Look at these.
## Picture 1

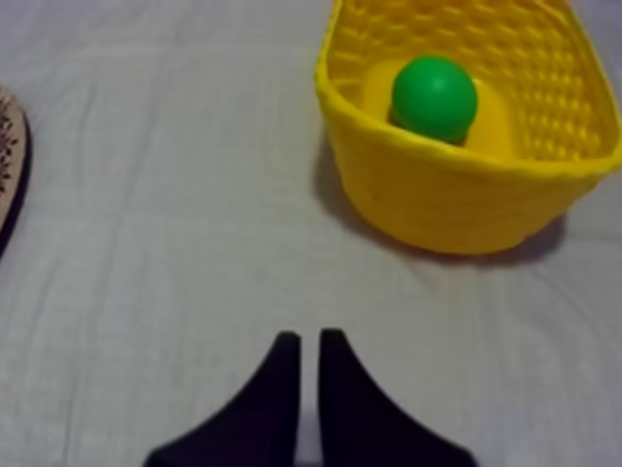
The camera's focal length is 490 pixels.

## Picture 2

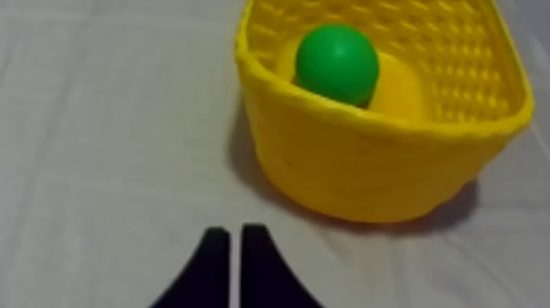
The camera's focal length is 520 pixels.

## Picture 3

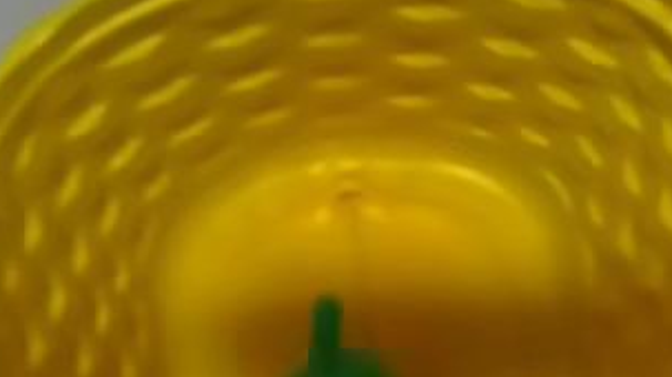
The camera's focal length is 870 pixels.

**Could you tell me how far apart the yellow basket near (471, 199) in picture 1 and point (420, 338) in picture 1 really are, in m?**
0.087 metres or so.

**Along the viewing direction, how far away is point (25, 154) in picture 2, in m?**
It's 0.314 metres away.

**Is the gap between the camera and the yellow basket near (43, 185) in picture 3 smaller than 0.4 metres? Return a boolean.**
True

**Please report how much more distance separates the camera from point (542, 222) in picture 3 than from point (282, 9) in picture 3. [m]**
Roughly 0.054 metres farther from the camera.

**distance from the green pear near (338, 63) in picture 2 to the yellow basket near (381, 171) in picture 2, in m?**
I'd say 0.088 metres.

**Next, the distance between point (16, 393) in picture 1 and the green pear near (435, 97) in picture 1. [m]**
That's roughly 0.313 metres.

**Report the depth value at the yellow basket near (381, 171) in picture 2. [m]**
Roughly 0.271 metres.

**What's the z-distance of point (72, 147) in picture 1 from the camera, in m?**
About 0.325 metres.

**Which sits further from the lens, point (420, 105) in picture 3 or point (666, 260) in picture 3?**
Point (420, 105) in picture 3 is the farther one.

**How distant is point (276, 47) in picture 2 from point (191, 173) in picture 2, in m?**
My estimate is 0.139 metres.

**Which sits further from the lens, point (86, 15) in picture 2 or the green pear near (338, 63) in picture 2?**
It would be point (86, 15) in picture 2.

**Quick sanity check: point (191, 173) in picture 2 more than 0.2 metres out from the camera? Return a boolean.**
True

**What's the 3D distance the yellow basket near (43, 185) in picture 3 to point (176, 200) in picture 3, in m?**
About 0.060 metres apart.

